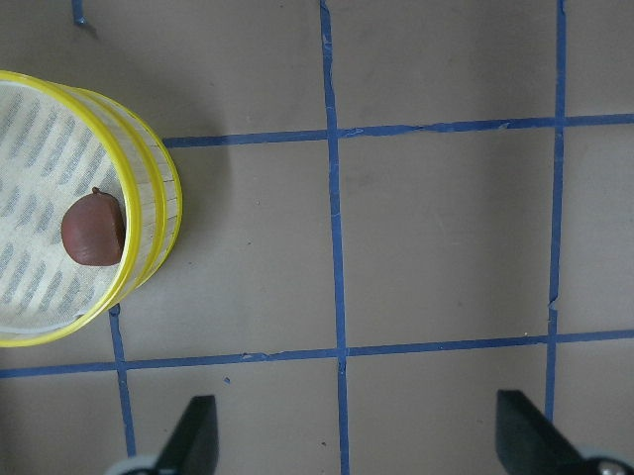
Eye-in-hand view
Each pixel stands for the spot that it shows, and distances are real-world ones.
Going straight from point (68, 225) to point (596, 401) covers 58.5 cm.
Point (596, 401) has a depth from the camera of 52.8 cm.
The straight-line distance between point (286, 73) and point (475, 382) is 39.3 cm.
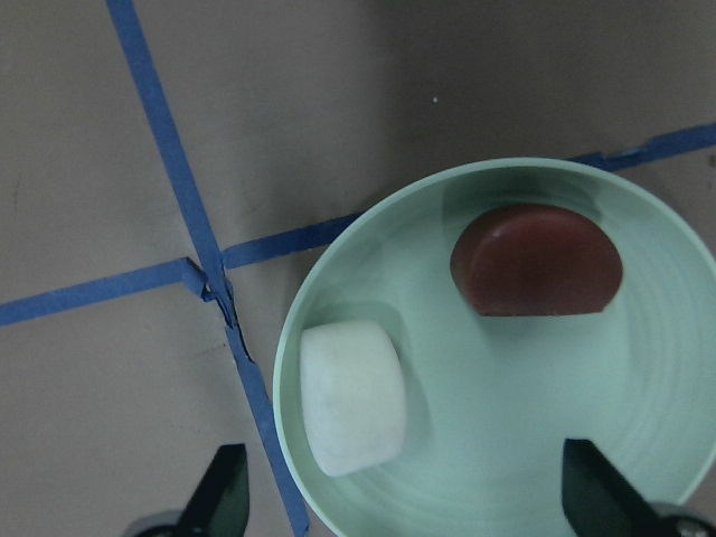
Going straight from point (399, 331) to point (24, 279) covers 16.7 cm.
Point (570, 399) has a depth from the camera of 24.6 cm.
The straight-line distance between point (570, 399) and point (314, 396) is 12.4 cm.
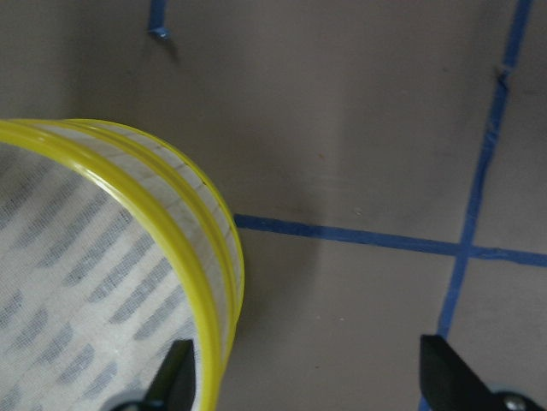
Going straight from point (406, 163) to point (507, 224) covers 9.0 cm.
Point (434, 337) has a depth from the camera of 14.3 cm.
The straight-line distance between point (385, 354) and point (182, 60) is 26.7 cm.
